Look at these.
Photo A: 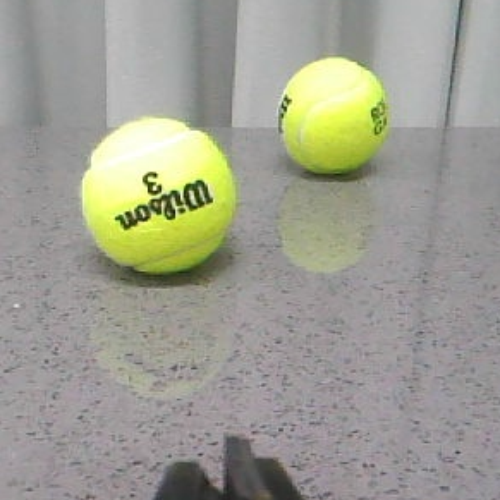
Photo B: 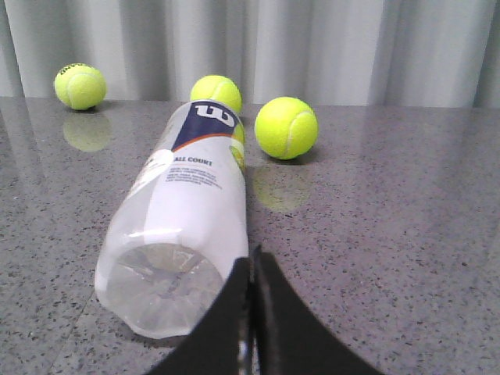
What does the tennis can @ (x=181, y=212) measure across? 7.4 cm.
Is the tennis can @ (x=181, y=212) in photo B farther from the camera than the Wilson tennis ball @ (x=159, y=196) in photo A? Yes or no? No.
